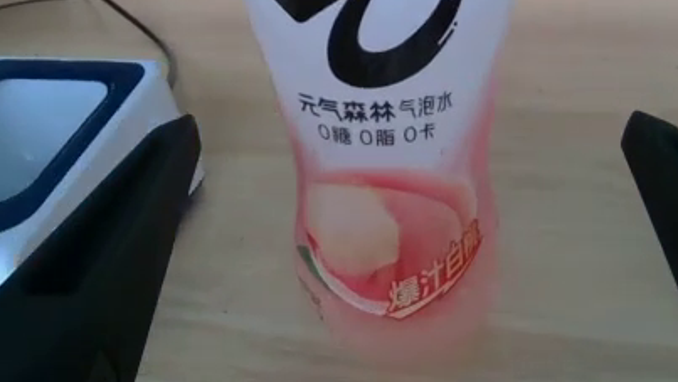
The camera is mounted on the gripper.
What's the camera's distance to the surface at (238, 234)?
[A] 136 mm
[B] 246 mm
B
depth from camera for the pink bottle near (376, 103)
[A] 111 mm
[B] 49 mm
[C] 74 mm
[D] 33 mm
A
i need the depth for the surface at (581, 259)
[A] 214 mm
[B] 125 mm
[C] 73 mm
[D] 367 mm
A
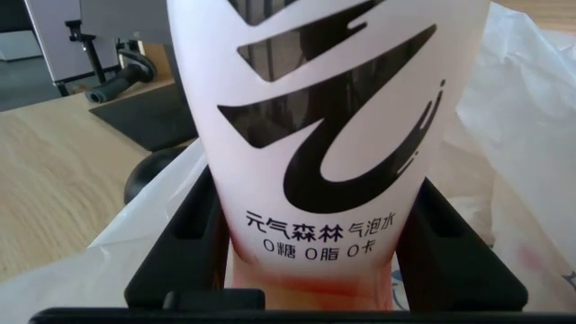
What's the camera's distance to the bottle near (325, 135)?
[A] 125 mm
[B] 12 mm
[C] 26 mm
[D] 58 mm
D
depth from camera for the surface at (130, 168)
[A] 307 mm
[B] 675 mm
A
i need the depth for the surface at (492, 287)
[A] 93 mm
[B] 133 mm
[C] 190 mm
[D] 65 mm
D
